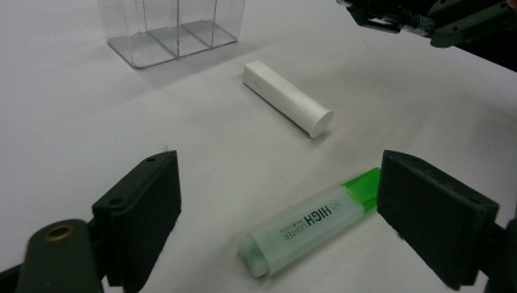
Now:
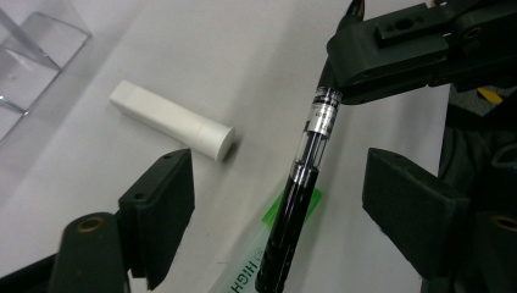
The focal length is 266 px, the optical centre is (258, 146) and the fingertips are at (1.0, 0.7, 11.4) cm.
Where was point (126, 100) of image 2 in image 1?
[256, 70]
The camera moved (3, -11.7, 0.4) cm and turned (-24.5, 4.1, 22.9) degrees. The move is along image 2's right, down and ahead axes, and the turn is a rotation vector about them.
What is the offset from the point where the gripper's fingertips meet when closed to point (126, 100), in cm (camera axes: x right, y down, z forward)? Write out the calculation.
Match in image 1: (256, 70)
Lens distortion: small
Without the rotation = (256, 70) rotated by (24.5, -4.1, -22.9) degrees = (170, -64)
Parallax in y = -64 - 100 = -164 px
Pixels from centre = -64 - 146 = -210 px
Depth = (focal length × move down - pixels from centre × move ahead) / parallax = (266 × (-11.7) - (-210) × 0.4) / (-164) = (-3112.2 - (-84)) / (-164) = -3028.2 / (-164) = 18.5 cm
Right of the camera = (x - centre x) × depth / focal length = (126 - 258) × 18.5 / 266 = -9.2 cm
Down from the camera = (y - centre y) × depth / focal length = (100 - 146) × 18.5 / 266 = -3.2 cm
Offset = (right, down, depth) - fingertips = (-9.2, -3.2, 18.5) - (1.0, 0.7, 11.4) = (-10.2, -3.9, 7.1) cm
Between the fingers? no
